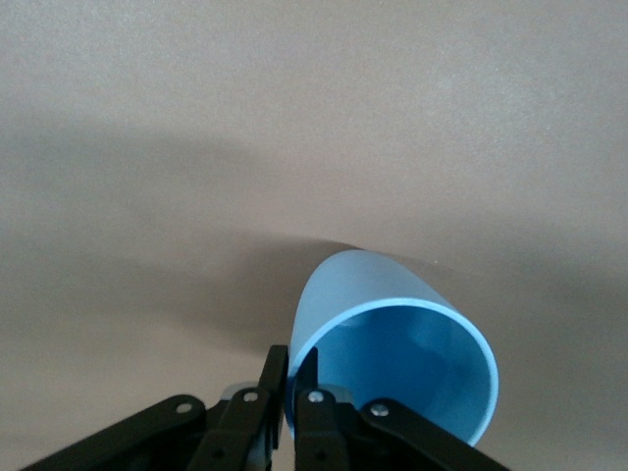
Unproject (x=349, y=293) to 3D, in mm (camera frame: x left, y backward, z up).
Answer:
(-12, -142, -20)

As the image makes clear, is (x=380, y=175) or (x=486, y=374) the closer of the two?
(x=486, y=374)

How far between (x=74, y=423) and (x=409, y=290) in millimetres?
261

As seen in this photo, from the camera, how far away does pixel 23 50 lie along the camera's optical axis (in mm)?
196

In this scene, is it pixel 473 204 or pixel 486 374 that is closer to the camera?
pixel 486 374

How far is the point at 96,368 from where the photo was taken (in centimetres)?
25.0

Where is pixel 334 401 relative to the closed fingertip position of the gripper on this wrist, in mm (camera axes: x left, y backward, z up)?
(-16, 47, 12)

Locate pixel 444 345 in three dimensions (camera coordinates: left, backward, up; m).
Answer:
(-0.059, -0.176, -0.049)

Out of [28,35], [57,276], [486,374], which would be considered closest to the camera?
[486,374]

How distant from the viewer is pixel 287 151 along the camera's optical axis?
211 millimetres

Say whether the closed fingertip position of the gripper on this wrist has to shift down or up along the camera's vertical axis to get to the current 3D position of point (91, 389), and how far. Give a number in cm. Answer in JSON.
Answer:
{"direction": "down", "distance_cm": 3.9}

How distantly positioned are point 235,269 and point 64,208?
0.344ft

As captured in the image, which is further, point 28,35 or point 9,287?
point 9,287

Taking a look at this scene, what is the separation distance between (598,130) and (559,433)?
20.5 centimetres

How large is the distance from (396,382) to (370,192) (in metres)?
0.102

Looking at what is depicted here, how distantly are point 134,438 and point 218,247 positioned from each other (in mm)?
138

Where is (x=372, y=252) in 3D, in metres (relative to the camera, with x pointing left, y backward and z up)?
(-0.032, -0.223, -0.008)

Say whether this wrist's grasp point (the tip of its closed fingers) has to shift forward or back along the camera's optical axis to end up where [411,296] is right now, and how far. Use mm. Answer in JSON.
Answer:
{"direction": "back", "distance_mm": 35}

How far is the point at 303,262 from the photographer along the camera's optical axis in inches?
9.01

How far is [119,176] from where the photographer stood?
21.4 cm

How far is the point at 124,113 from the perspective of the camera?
0.204m

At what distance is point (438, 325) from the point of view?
0.185 metres

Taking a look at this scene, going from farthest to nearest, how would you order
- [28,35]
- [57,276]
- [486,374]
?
[57,276] > [28,35] > [486,374]

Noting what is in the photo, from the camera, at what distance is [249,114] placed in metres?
0.205

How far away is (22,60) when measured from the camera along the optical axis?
197 mm

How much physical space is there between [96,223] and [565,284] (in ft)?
0.936

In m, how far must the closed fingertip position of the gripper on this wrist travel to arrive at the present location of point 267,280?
0.080
